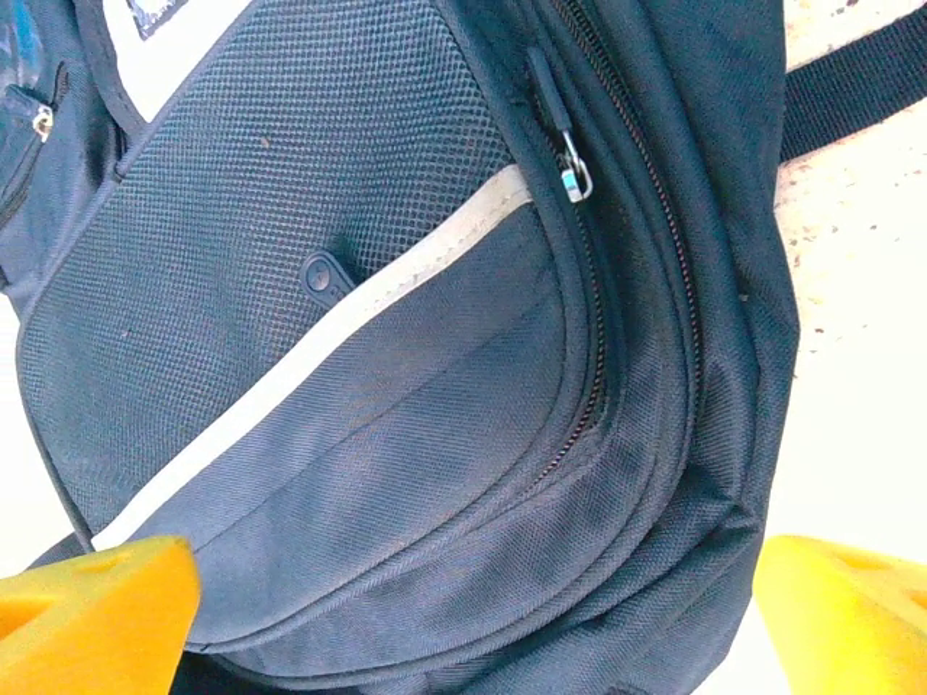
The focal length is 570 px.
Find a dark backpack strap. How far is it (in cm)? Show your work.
Pixel: (874, 78)
Edge pixels: (837, 50), (874, 124)
Size in the image = √((874 − 837)² + (124 − 50)²) = 83 px
True size ≈ 2.3 cm
Distance = focal length × true size / size in the image = 570 × 2.3 / 83 = 15.8 cm
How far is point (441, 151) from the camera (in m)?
0.128
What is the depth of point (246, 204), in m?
0.165
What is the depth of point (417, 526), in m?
0.146
